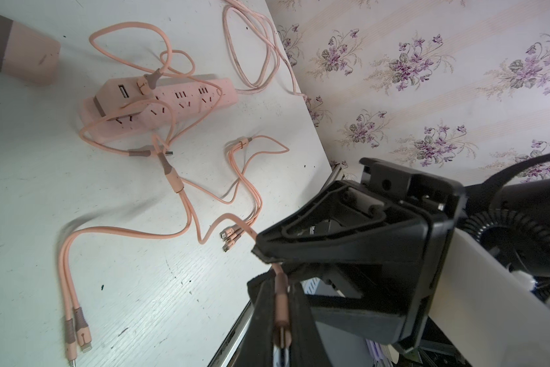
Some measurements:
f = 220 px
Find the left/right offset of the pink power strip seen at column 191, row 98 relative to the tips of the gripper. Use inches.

left by 5.4 in

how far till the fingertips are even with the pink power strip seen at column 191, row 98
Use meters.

0.276 m

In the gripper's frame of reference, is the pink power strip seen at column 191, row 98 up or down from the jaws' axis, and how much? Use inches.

up by 1.0 in

